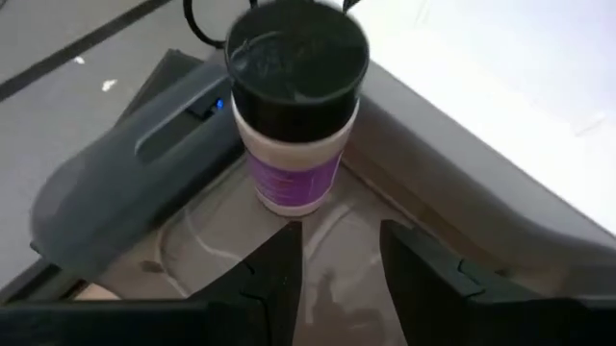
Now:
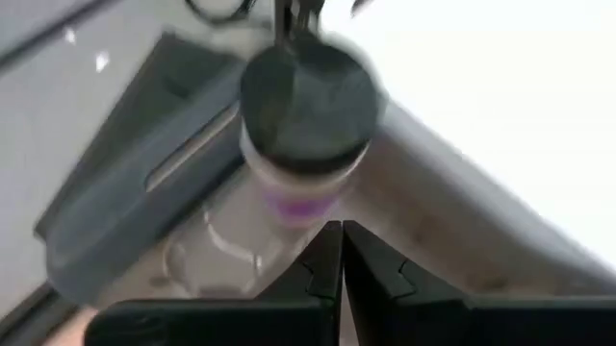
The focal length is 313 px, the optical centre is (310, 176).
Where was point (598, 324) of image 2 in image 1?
on the gripper
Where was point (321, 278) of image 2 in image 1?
on the gripper
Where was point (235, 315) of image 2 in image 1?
on the gripper
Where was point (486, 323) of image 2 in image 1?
on the gripper
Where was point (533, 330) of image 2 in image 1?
on the gripper
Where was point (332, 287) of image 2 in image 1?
on the gripper
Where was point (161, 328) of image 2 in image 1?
on the gripper
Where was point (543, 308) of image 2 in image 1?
on the gripper
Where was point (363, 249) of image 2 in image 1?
on the gripper
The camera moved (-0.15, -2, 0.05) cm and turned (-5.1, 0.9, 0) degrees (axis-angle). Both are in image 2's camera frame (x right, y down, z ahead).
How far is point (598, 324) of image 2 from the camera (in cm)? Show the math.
In image 1: it moves with the camera, so can't triangulate
Depth by eye ~ 3.5 cm
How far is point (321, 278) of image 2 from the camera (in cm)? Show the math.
In image 1: it moves with the camera, so can't triangulate
Depth by eye ~ 6.5 cm
